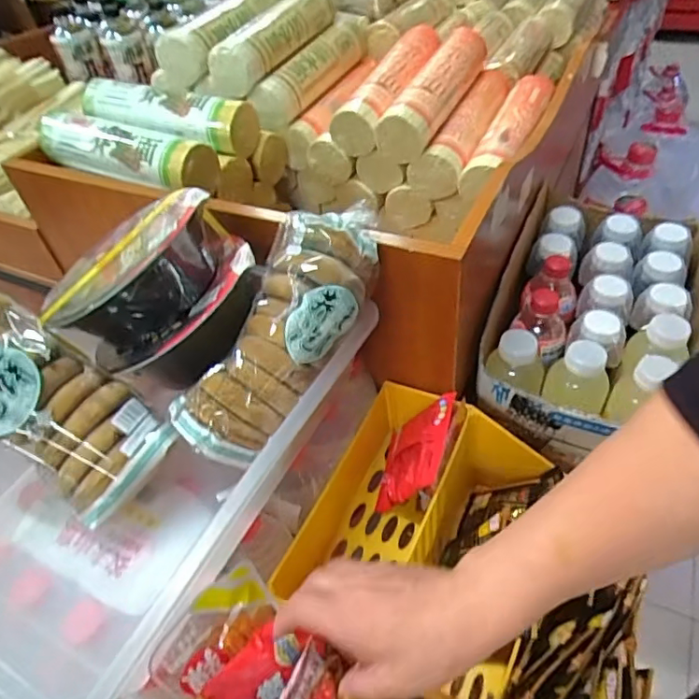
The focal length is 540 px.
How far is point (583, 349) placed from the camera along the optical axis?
57.1 centimetres

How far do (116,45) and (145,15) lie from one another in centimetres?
14.0

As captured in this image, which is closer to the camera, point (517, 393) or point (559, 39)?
point (517, 393)

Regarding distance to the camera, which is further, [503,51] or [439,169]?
[503,51]

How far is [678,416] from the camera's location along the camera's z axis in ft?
0.920

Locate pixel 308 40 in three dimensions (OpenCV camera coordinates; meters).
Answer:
(-0.056, -0.429, 0.755)

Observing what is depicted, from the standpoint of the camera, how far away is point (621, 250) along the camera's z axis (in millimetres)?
680

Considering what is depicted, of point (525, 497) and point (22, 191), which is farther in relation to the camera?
point (22, 191)

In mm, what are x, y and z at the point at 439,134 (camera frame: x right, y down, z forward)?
(109, -261, 658)

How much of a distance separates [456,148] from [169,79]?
1.252 feet

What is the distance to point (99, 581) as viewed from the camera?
422 millimetres

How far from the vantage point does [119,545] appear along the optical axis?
43.9 cm

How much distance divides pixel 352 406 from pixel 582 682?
1.077 feet

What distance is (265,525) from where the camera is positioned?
497mm

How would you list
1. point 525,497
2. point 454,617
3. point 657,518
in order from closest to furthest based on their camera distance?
point 657,518 → point 454,617 → point 525,497

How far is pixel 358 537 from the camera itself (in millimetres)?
557

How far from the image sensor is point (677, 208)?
125.9 cm

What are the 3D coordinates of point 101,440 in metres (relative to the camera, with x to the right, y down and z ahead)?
(-0.188, 0.069, 0.411)

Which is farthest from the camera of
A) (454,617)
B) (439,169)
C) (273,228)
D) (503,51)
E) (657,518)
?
(503,51)

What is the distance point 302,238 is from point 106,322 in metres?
0.179

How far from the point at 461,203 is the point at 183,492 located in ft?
1.563

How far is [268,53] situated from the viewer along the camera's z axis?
0.696 meters

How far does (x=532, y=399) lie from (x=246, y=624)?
0.357 metres
